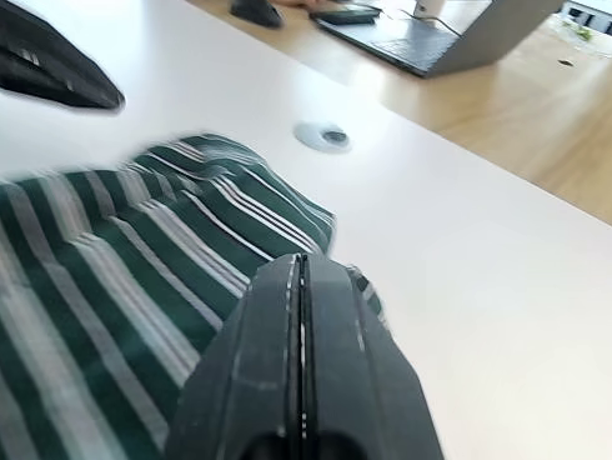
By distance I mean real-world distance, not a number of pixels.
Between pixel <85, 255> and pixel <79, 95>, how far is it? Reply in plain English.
About 2.9 inches apart.
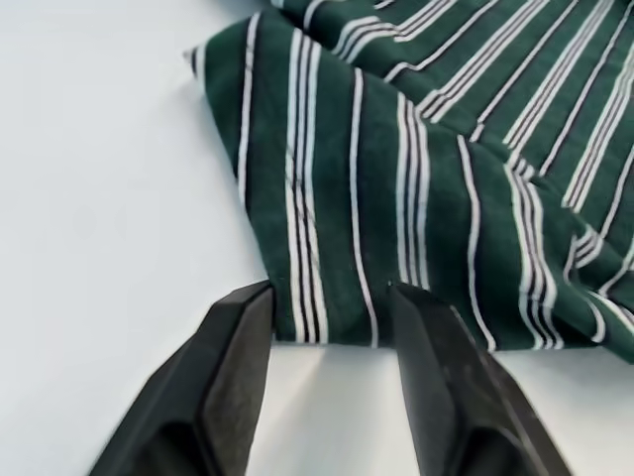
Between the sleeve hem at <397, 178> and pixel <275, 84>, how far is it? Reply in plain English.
About 2.4 inches apart.
